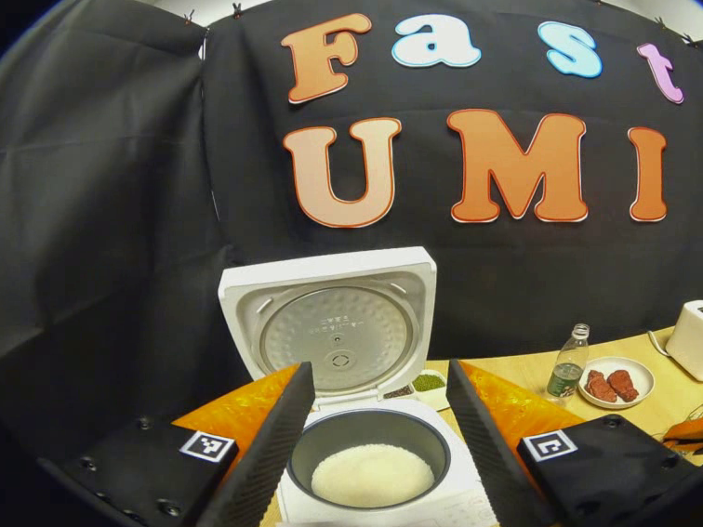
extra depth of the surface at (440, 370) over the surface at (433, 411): 29 cm
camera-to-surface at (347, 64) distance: 66 cm
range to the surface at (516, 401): 9 cm
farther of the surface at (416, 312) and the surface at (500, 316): the surface at (500, 316)
